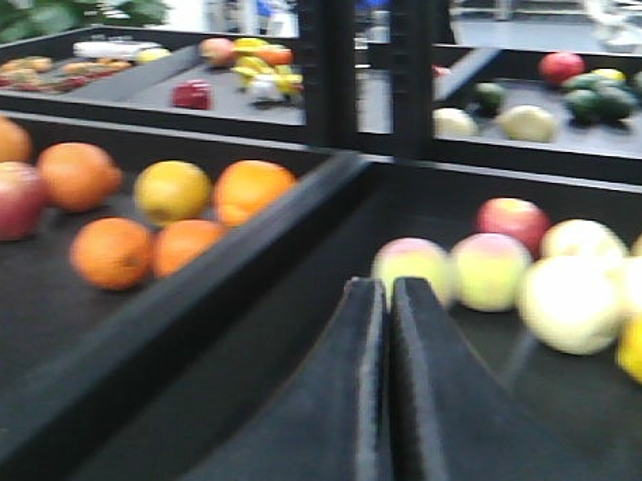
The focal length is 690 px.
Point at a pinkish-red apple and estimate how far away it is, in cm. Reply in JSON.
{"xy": [0, 197], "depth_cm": 80.8}
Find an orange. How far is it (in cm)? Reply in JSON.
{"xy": [110, 255], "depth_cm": 69.5}
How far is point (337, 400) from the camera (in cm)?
7.9
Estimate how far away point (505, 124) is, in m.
1.114
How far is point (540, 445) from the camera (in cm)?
7.0
